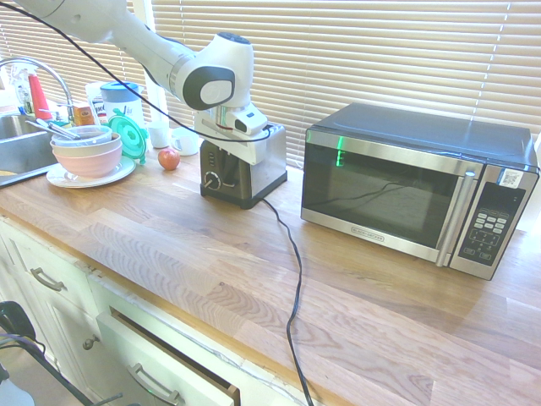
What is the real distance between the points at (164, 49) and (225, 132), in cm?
20.9
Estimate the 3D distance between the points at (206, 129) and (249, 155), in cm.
13.4
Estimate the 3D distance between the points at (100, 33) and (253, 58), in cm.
29.0
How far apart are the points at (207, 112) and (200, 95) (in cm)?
16.6
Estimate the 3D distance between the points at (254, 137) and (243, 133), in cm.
2.9
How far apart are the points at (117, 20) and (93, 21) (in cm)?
3.6
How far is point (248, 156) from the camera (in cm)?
75.8
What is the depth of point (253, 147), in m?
0.736
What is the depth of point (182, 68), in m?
0.601
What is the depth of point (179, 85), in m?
0.606
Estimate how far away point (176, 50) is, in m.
0.633
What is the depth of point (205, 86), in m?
0.604
